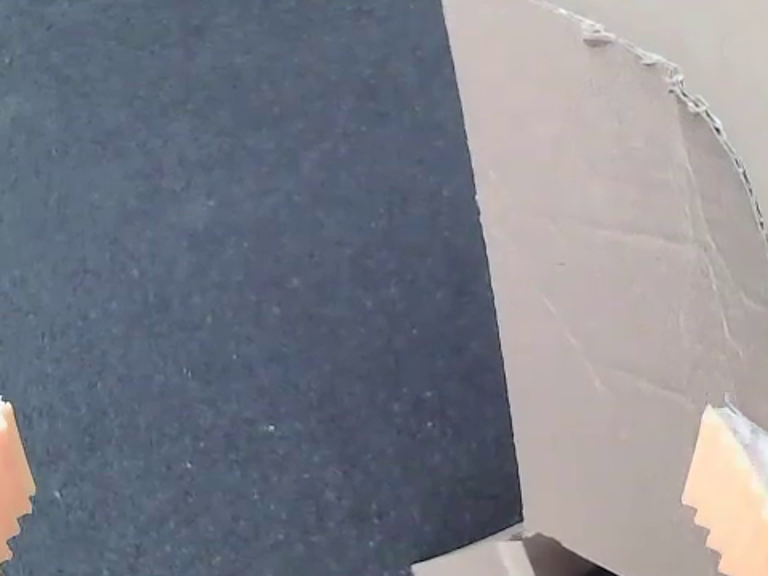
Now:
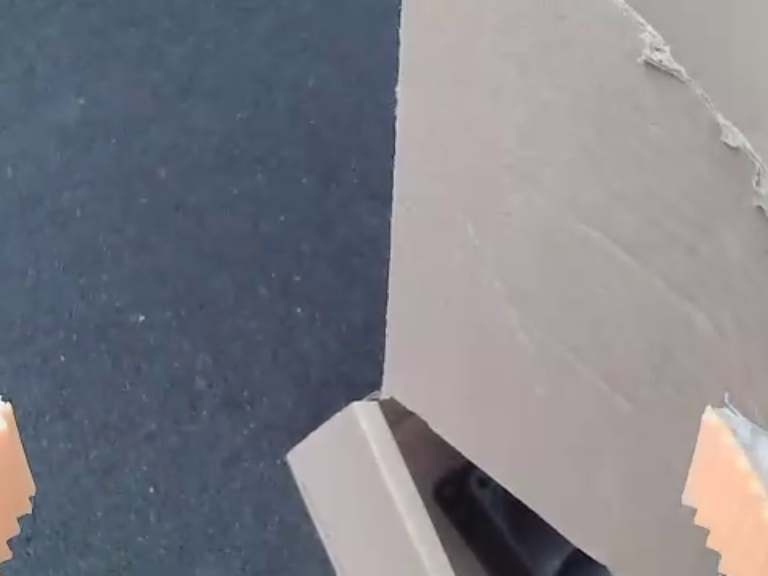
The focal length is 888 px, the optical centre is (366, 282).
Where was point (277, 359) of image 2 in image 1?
[407, 473]
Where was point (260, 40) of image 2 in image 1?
[393, 147]
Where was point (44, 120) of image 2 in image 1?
[172, 221]
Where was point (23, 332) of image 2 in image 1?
[148, 436]
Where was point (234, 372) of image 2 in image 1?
[363, 485]
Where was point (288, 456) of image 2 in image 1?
[413, 568]
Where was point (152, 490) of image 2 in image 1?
out of view
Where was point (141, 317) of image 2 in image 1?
[271, 427]
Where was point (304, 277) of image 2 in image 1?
[436, 392]
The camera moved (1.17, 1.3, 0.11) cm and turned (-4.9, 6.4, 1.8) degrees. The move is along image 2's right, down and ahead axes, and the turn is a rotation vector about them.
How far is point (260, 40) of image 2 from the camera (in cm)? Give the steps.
Same point in image 1: (393, 147)
Lens distortion: too large to triangulate
Depth by eye ≈ 32.1 cm
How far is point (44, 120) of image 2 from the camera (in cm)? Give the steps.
Same point in image 1: (172, 221)
Lens distortion: too large to triangulate
Depth by eye ≈ 28.7 cm
